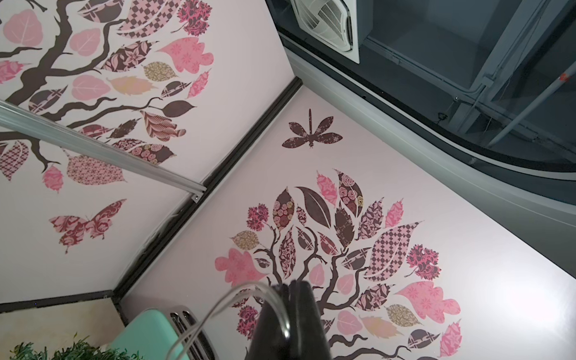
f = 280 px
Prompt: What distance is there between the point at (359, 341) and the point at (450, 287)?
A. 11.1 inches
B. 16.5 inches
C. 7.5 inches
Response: A

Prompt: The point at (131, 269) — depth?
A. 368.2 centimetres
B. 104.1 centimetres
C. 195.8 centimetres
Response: B

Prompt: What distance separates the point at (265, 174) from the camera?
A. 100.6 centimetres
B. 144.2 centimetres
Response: A

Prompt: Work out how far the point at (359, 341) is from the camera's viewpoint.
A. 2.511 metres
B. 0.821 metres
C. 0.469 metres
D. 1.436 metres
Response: B

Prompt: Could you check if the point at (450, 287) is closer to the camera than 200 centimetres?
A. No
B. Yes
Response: B

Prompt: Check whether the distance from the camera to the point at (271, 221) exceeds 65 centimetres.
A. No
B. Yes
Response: B

